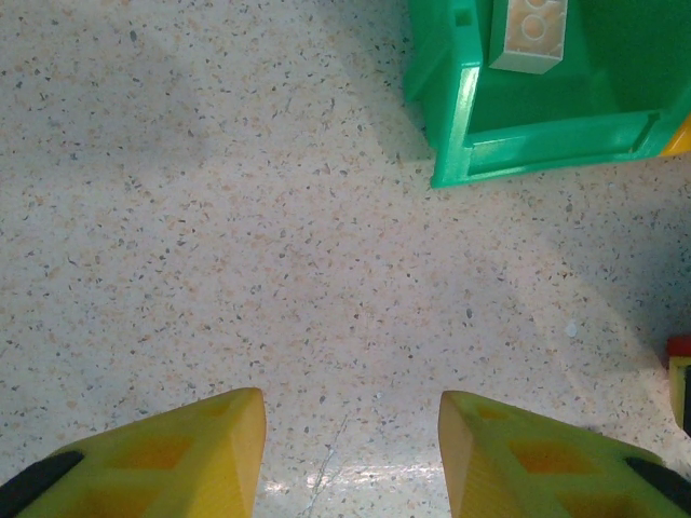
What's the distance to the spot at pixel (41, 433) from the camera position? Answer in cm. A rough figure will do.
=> Its depth is about 22 centimetres.
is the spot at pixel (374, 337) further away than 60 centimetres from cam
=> no
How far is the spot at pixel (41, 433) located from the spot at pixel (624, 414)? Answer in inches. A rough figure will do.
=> About 13 inches.
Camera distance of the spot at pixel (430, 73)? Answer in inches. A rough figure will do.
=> 7 inches or so.
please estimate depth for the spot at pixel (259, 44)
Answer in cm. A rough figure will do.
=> Looks like 22 centimetres.
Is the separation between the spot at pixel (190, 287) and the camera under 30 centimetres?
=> yes
